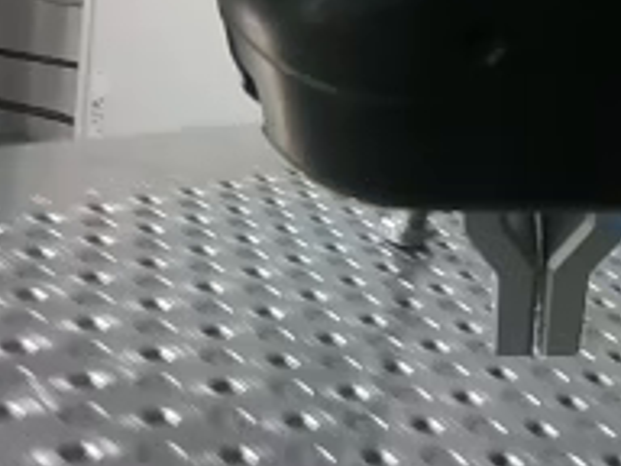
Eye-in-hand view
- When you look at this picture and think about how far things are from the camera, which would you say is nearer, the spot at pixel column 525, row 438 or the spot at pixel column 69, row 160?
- the spot at pixel column 525, row 438
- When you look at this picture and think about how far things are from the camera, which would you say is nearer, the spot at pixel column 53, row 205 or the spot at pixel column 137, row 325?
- the spot at pixel column 137, row 325
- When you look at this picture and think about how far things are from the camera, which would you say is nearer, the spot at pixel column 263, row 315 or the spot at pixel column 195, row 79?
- the spot at pixel column 263, row 315
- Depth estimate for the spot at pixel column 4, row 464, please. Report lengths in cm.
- roughly 18.0 centimetres
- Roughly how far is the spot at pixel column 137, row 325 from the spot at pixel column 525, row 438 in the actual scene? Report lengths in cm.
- roughly 9.6 centimetres
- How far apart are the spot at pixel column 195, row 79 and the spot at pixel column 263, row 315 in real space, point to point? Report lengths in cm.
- roughly 135.9 centimetres
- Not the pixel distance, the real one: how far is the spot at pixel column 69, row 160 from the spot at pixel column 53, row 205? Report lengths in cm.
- roughly 5.1 centimetres
